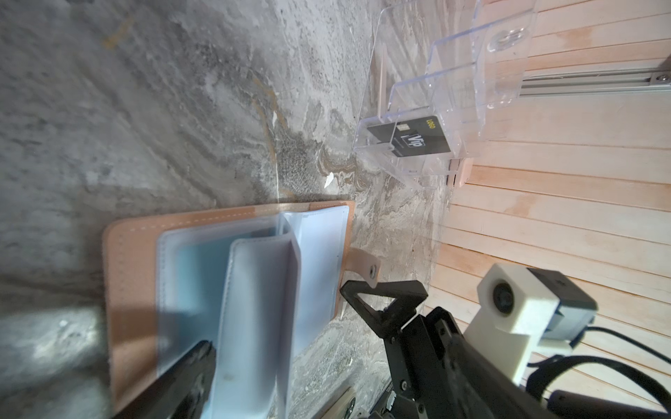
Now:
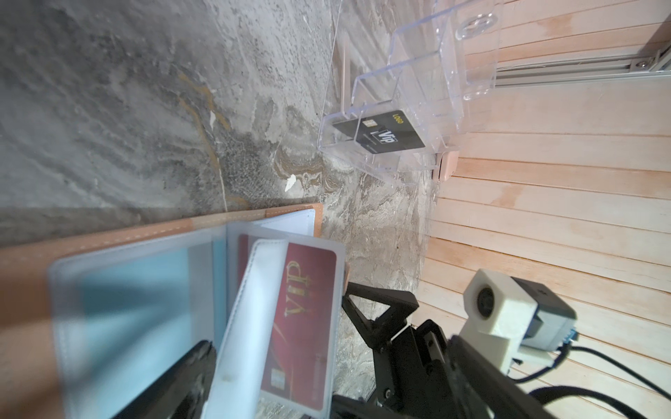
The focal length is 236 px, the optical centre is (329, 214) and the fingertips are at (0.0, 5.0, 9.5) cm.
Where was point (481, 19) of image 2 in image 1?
[514, 33]
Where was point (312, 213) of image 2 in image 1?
[346, 209]
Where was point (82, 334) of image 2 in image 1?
[174, 299]
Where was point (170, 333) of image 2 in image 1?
[235, 308]
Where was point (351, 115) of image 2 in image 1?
[386, 119]
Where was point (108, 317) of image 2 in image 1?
[193, 287]
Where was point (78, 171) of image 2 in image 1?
[177, 158]
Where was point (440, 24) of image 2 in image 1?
[475, 37]
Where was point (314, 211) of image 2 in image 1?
[348, 207]
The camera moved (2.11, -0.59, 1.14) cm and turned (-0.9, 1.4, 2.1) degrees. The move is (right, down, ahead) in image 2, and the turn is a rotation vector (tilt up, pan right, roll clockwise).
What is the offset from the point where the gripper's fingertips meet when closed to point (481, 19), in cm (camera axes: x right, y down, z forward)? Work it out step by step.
Same point in image 1: (514, 33)
Lens distortion: small
With the camera's turn undone = (514, 33) rotated by (0.9, -1.4, -2.1) degrees = (500, 24)
Shift in x = 500 - 481 = 19 px
Pixels from centre = 500 - 329 = 171 px
Depth = (focal length × move right - pixels from centre × move ahead) / shift = (236 × 2.11 - 171 × 1.14) / 19 = (497.96 - 194.94) / 19 = 303.02 / 19 = 15.9 cm
Right of the camera ≈ 10.3 cm
Down from the camera ≈ -12.4 cm
From the fingertips = (right, down, depth) - fingertips = (10.3, -12.4, 15.9) - (0.0, 5.0, 9.5) = (10.3, -17.4, 6.4) cm
Would closing now pinch that exact spot? no
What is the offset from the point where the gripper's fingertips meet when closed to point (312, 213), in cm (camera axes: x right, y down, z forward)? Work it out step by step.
Same point in image 1: (346, 209)
Lens distortion: small
With the camera's turn undone = (346, 209) rotated by (0.9, -1.4, -2.1) degrees = (340, 205)
Shift in x = 340 - 312 = 28 px
Pixels from centre = 340 - 329 = 11 px
Depth = (focal length × move right - pixels from centre × move ahead) / shift = (236 × 2.11 - 11 × 1.14) / 28 = (497.96 - 12.54) / 28 = 485.42 / 28 = 17.3 cm
Right of the camera = (x - centre x) × depth / focal length = (312 - 329) × 17.3 / 236 = -1.2 cm
Down from the camera = (y - centre y) × depth / focal length = (213 - 214) × 17.3 / 236 = -0.1 cm
From the fingertips = (right, down, depth) - fingertips = (-1.2, -0.1, 17.3) - (0.0, 5.0, 9.5) = (-1.2, -5.1, 7.8) cm
Would closing now pinch that exact spot? no
